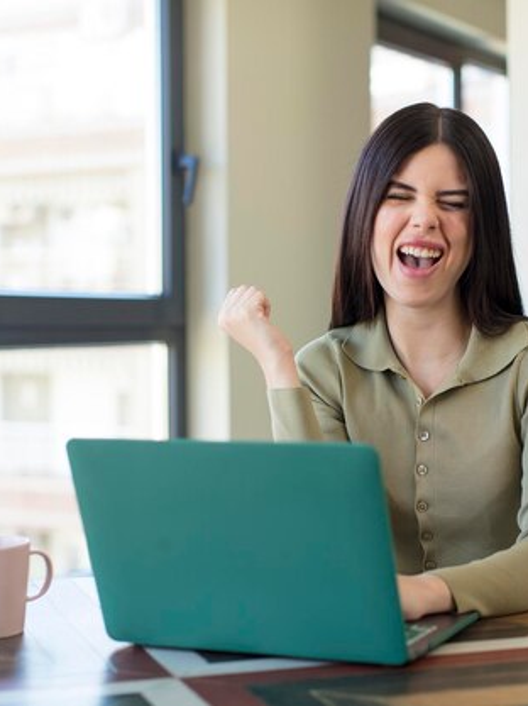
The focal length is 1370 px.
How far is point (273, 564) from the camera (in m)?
1.17
